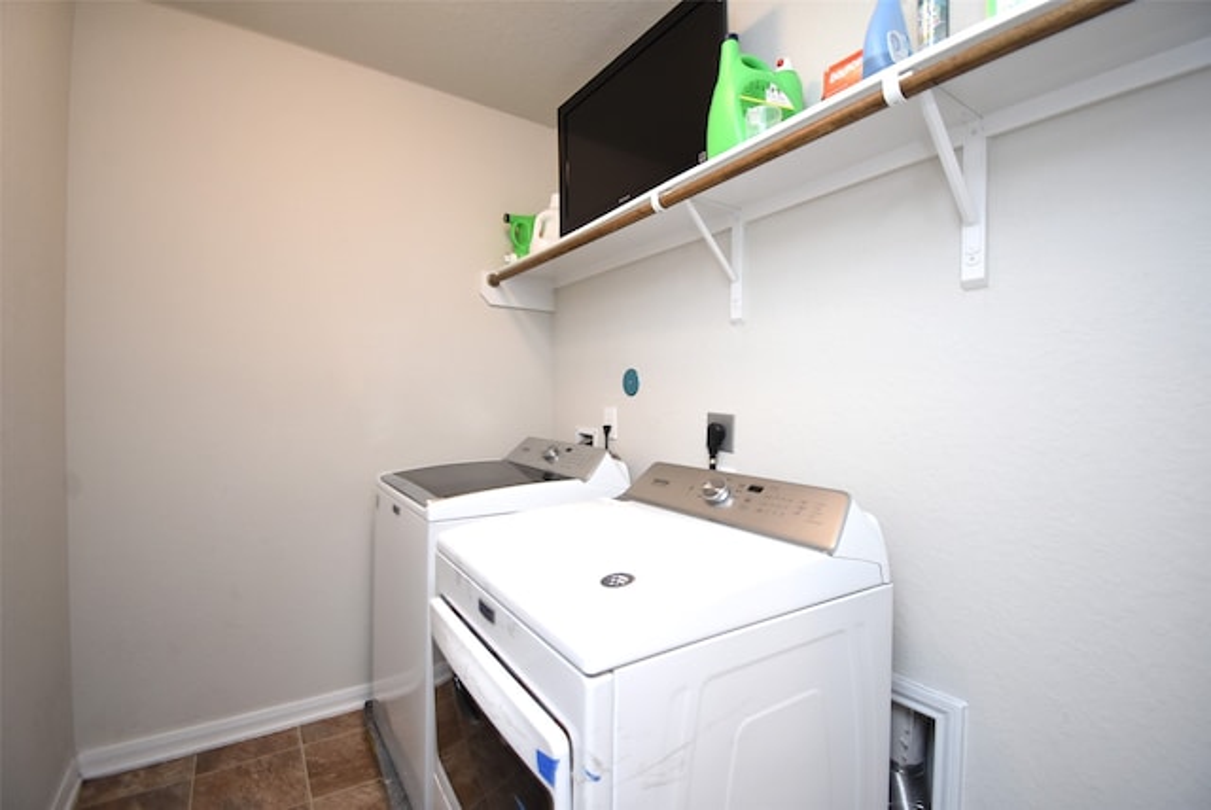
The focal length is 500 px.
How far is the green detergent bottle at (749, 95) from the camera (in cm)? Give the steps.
Endpoints: (730, 34), (730, 149)
True span ≈ 27.3 cm
Span in pixels = 149 - 34 = 115 px
Distance = focal length × true span / span in pixels = 500 × 27.3 / 115 = 118.7 cm
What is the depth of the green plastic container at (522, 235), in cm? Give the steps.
Endpoints: (519, 213), (519, 258)
True span ≈ 21.1 cm
Span in pixels = 258 - 213 = 45 px
Distance = focal length × true span / span in pixels = 500 × 21.1 / 45 = 234.4 cm
